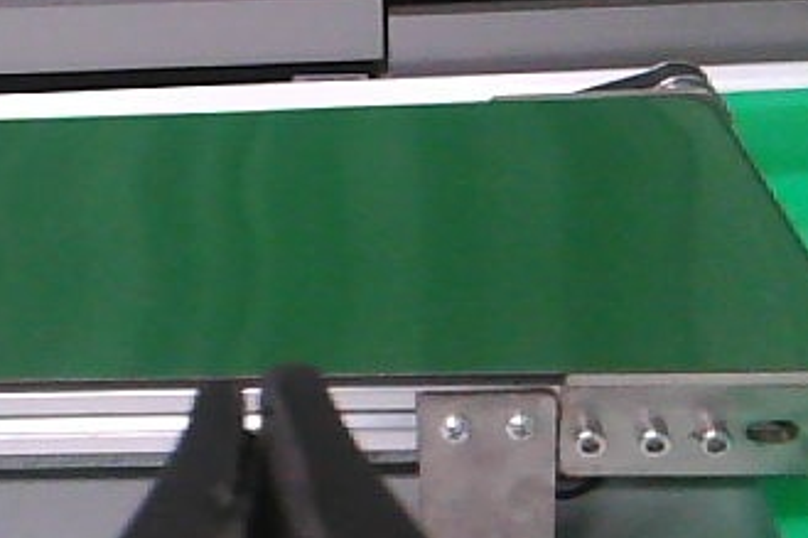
Prompt: What is the projected distance from the fingertips to the bare metal bracket at pixel <487, 440> along the approach direction?
Response: 0.154 m

Prompt: what's the side-to-side gap from the fingers to the bare metal bracket at pixel <487, 440>
Response: Right by 0.054 m

